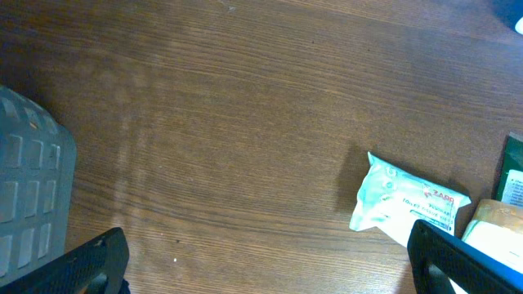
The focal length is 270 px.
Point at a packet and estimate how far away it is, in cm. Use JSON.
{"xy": [400, 198], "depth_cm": 26.2}
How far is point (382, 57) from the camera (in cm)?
31.5
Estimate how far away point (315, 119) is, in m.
0.302
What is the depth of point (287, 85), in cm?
30.4
